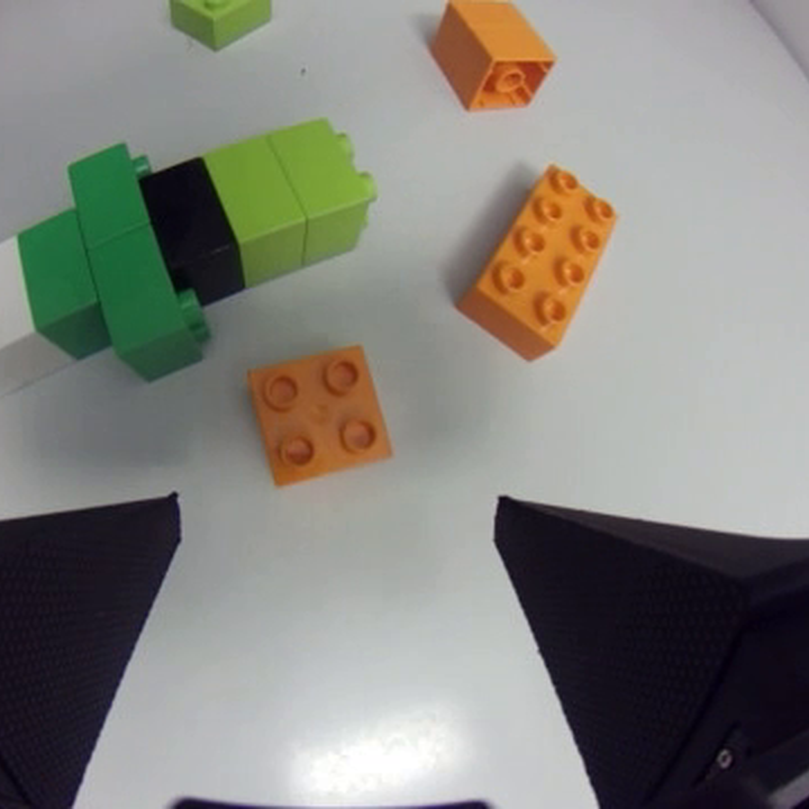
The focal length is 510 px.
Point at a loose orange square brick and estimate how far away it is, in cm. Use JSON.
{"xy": [322, 416], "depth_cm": 13.0}
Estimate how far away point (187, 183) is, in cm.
12.6
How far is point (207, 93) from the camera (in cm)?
16.9
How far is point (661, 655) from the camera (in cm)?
5.2
